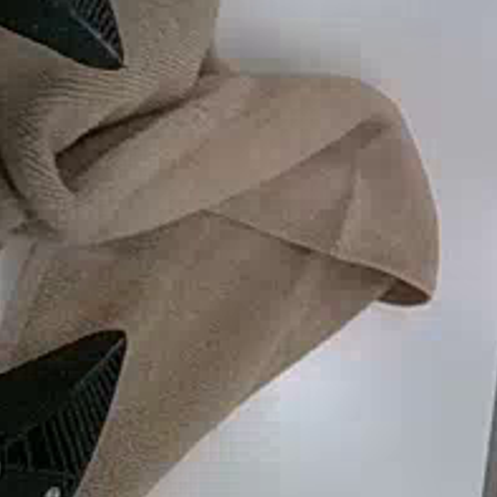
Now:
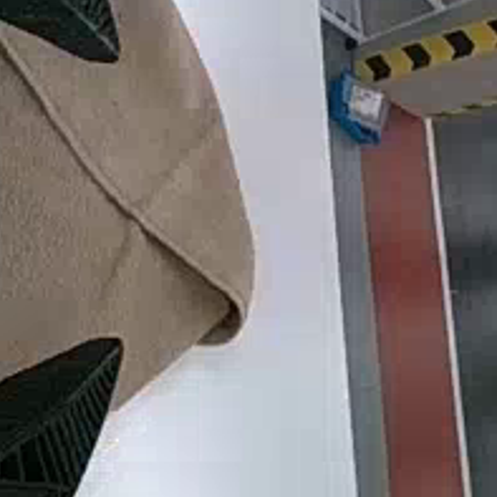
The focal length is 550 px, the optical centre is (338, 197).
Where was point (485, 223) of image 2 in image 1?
out of view
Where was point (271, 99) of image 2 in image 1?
[480, 31]
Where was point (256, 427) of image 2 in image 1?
[411, 354]
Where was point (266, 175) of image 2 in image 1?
[461, 116]
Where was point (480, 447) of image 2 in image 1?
out of view
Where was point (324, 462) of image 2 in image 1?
[465, 388]
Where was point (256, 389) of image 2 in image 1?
[417, 322]
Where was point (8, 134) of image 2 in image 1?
[237, 99]
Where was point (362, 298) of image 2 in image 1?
out of view
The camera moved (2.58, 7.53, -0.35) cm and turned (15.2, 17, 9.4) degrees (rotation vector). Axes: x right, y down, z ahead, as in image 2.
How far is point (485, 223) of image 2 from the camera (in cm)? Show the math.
Match in image 1: out of view, so can't triangulate
Depth by eye ≈ 400.8 cm
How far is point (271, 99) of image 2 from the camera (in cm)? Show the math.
Match in image 1: (480, 31)
Lens distortion: small
With the camera's turn undone = (480, 31) rotated by (-15.2, -17, -9.4) degrees = (296, 178)
Disparity in y = 178 − 99 = 79 px
Pixels from centre = 178 − 197 = -19 px
Depth = (focal length × move down − pixels from centre × move ahead) / disparity = (550 × 7.53 − (-19) × (-0.35)) / 79 = (4141.5 − 6.65) / 79 = 4134.85 / 79 = 52.3 cm
